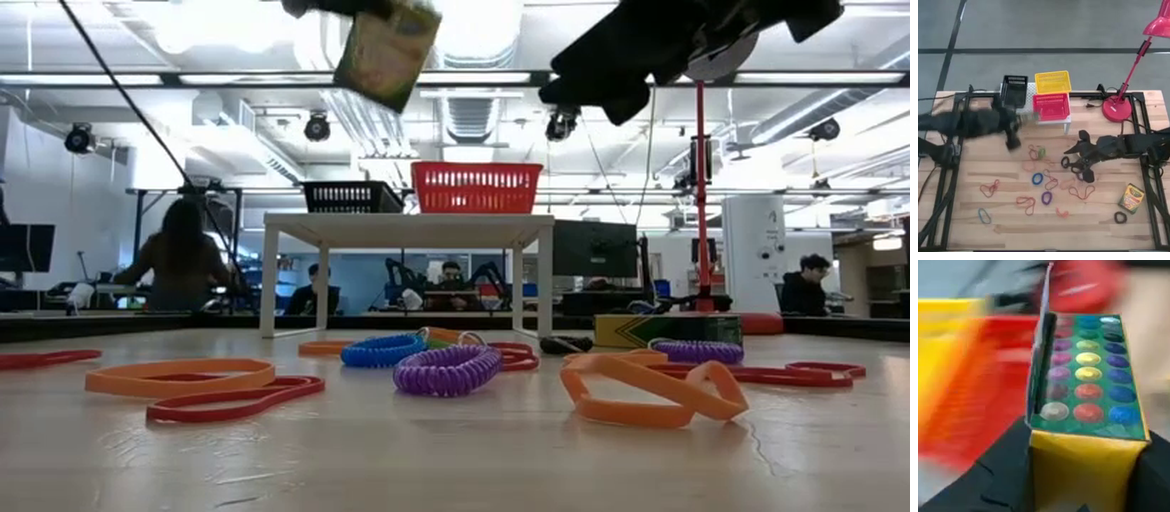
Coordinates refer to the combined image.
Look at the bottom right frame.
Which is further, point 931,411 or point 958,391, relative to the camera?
point 958,391

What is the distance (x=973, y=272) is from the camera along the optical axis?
241.8 cm

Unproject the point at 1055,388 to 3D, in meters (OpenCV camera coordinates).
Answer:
(0.003, 0.000, 0.096)

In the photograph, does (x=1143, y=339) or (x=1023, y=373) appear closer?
(x=1023, y=373)

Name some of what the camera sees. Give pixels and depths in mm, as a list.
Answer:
- yellow-and-green crayon box (1087, 379): 100 mm

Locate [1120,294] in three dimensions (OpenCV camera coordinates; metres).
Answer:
(0.130, -0.156, 0.622)

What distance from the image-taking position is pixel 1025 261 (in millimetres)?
2351

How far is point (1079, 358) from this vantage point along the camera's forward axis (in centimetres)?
10.8

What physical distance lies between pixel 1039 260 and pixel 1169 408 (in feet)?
1.169

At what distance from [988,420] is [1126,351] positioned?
254 mm

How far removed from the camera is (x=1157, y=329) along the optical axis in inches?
21.94

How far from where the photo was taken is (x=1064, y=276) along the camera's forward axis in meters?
0.615

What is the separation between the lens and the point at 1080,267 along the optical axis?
2.140 feet

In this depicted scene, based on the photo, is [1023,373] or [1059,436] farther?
[1023,373]

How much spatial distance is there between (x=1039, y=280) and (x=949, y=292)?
1.842 meters

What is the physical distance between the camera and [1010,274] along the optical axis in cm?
229.5

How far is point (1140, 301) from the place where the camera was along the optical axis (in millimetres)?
603
